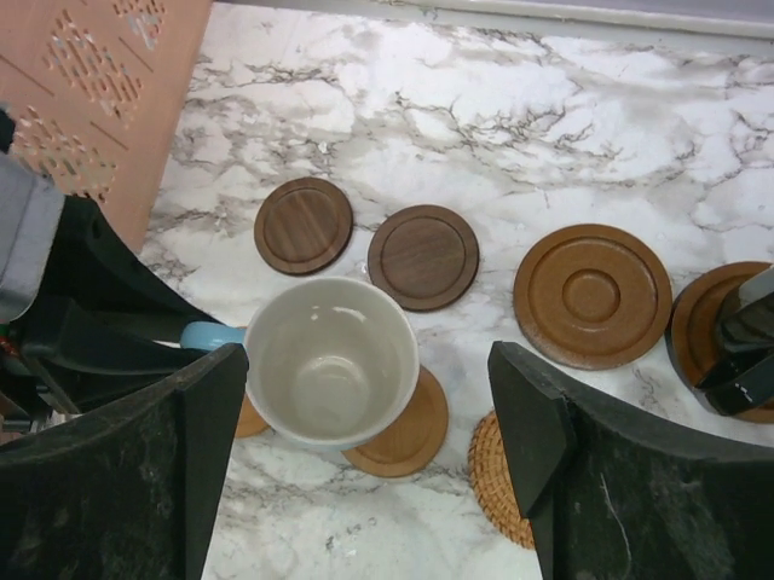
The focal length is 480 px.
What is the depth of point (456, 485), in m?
0.343
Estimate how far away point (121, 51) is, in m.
0.400
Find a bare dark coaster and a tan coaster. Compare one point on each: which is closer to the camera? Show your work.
Bare dark coaster: pixel (305, 218), depth ≈ 41.3 cm
Tan coaster: pixel (490, 477), depth ≈ 33.5 cm
Compare the depths: 33.5 < 41.3
Closer to the camera: tan coaster
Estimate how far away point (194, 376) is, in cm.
11.1
